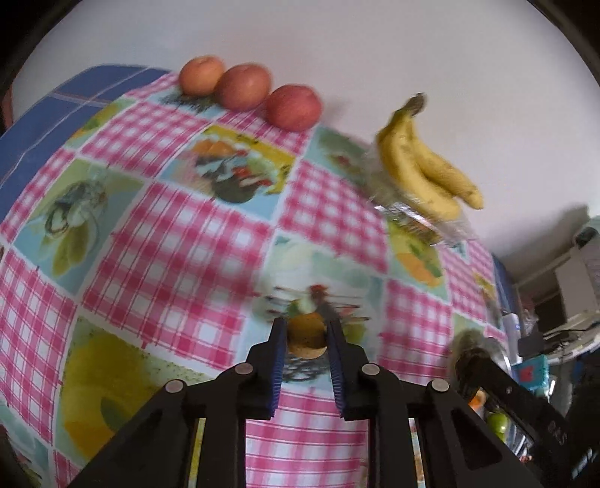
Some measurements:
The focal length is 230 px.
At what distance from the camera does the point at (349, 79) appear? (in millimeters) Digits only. 270
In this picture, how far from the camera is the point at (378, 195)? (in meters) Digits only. 0.266
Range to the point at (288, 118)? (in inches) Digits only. 10.0
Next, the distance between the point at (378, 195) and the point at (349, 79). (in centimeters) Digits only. 20.4
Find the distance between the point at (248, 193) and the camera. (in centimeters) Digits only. 20.2
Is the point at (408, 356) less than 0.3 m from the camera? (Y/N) Y
